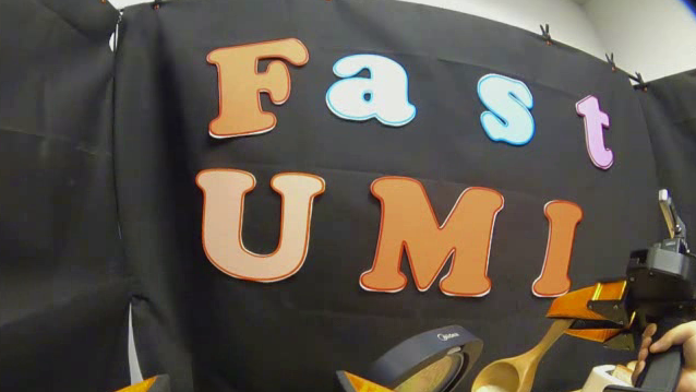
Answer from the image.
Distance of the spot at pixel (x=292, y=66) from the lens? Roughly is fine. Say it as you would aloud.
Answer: Eighty-seven centimetres
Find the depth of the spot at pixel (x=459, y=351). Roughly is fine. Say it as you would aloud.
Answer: Thirty-nine centimetres
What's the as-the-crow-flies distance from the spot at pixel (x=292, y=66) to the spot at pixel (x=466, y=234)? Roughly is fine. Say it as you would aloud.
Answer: Sixty-six centimetres
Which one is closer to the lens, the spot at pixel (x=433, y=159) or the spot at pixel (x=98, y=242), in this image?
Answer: The spot at pixel (x=98, y=242)
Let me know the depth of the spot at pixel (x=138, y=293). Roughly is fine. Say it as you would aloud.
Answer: Eighty centimetres
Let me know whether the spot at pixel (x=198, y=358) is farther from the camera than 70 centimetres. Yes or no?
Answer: Yes
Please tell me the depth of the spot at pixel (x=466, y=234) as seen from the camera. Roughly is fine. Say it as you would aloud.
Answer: Eighty-six centimetres
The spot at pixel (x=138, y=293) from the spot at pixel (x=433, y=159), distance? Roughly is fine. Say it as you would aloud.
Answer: Ninety centimetres
